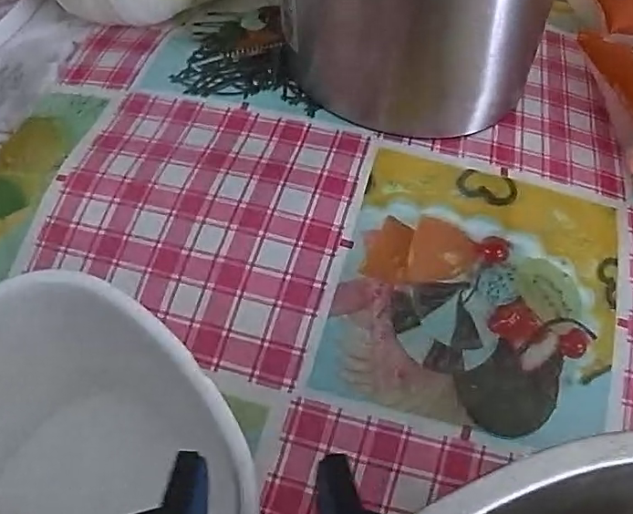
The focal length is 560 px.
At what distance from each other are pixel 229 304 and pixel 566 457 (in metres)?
0.129

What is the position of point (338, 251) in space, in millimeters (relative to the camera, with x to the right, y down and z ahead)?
(9, -2, 217)

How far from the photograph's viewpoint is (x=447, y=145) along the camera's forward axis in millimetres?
250

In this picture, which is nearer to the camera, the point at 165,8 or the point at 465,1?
the point at 465,1

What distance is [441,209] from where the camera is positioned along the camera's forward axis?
231 mm

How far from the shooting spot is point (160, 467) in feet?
0.568

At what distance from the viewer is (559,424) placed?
185 mm

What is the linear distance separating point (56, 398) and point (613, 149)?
274 millimetres

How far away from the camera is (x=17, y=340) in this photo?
147 mm

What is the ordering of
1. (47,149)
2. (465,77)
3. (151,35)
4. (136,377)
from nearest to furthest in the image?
(136,377), (465,77), (47,149), (151,35)

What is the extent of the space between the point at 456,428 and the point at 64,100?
9.49 inches

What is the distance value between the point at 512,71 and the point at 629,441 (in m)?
0.167

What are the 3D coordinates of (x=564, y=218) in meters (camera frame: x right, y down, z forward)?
(0.109, -0.019, 0.229)

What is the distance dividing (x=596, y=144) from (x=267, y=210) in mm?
168

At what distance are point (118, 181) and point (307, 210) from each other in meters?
0.084

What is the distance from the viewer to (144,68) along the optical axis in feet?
0.898

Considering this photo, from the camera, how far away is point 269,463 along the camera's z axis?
17.8cm

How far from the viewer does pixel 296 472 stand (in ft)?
0.582

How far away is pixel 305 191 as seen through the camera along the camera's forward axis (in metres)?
0.232

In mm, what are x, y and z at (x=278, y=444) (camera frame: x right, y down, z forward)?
(-12, 63, 182)

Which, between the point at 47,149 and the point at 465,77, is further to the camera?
the point at 47,149

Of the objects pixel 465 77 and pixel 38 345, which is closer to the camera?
pixel 38 345

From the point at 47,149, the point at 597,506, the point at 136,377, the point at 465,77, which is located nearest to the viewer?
the point at 597,506
